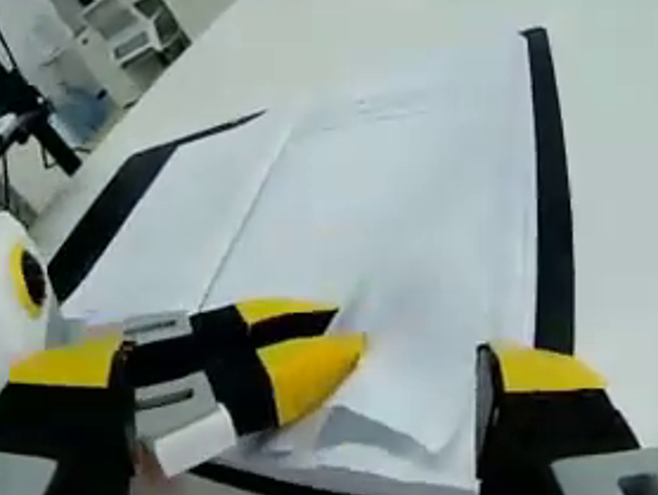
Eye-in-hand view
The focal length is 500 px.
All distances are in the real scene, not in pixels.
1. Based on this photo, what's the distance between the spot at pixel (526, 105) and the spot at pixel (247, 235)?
approximately 7.5in
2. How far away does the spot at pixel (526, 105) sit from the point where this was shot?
approximately 10.6in
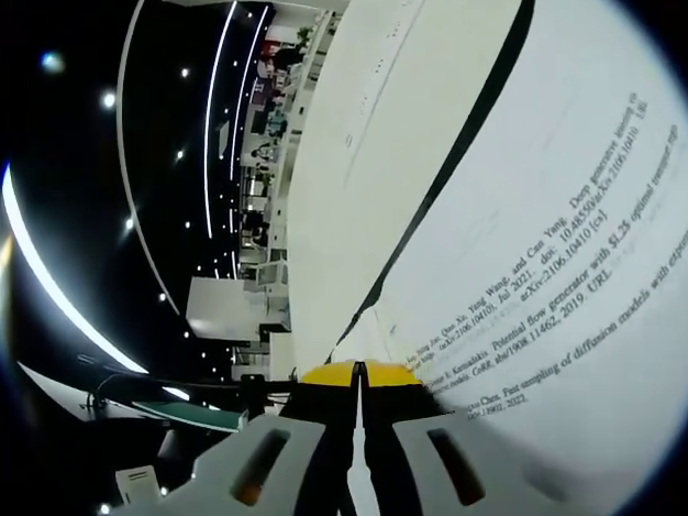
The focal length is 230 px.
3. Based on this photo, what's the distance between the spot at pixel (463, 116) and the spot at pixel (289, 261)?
approximately 24.9in
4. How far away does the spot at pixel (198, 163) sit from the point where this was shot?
approximately 150.4in
